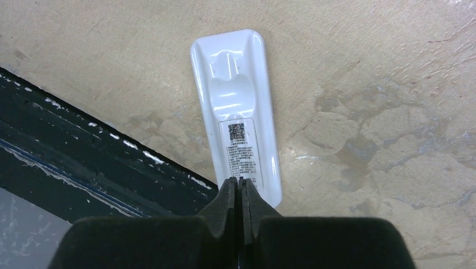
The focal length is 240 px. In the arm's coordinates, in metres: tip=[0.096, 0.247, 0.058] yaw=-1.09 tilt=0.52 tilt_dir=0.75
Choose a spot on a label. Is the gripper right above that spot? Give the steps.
Label: pixel (237, 129)
Spot straight below the gripper: (247, 157)
Gap right in the picture ≈ -0.006 m
Gap up in the picture ≈ 0.022 m
Picture right, in the arm's axes = (cos(yaw), sin(yaw)) = (cos(-1.09), sin(-1.09)) = (0.462, -0.887)
Picture up, in the arm's axes = (-sin(yaw), cos(yaw)) = (0.887, 0.462)
Move = gap right × picture right + gap up × picture up = -0.006 × (0.462, -0.887) + 0.022 × (0.887, 0.462) = (0.017, 0.015) m
New position = tip + move = (0.096, 0.247) + (0.017, 0.015) = (0.113, 0.262) m
Length of the move = √(0.017² + 0.015²) = 0.023 m
Lined up (within 0.02 m)? 0.023 ≥ 0.02, so no
